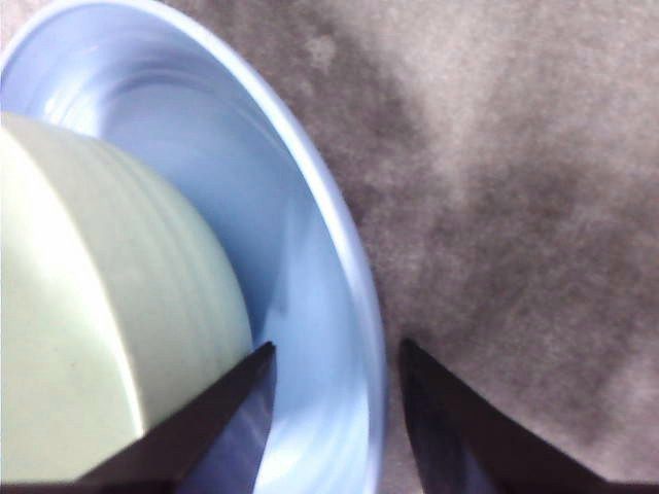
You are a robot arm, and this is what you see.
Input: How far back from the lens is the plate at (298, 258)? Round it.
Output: 13 cm.
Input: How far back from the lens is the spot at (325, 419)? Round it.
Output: 13 cm.
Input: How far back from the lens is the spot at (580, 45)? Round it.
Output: 9 cm.
